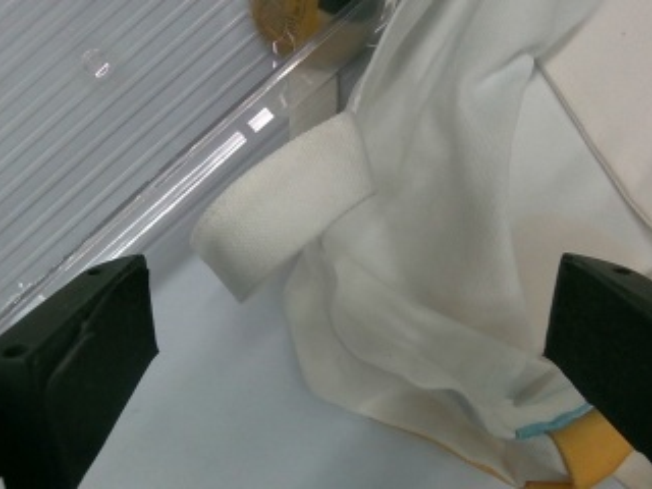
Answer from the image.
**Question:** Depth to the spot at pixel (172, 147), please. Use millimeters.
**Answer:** 207 millimeters

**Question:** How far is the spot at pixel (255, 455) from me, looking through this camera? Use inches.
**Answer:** 8.6 inches

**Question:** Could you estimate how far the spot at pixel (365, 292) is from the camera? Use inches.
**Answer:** 6.8 inches

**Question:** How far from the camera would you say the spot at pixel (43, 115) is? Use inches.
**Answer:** 7.9 inches

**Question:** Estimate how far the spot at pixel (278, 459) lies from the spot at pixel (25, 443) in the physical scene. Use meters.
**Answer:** 0.181 meters

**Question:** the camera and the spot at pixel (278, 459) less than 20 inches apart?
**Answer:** yes

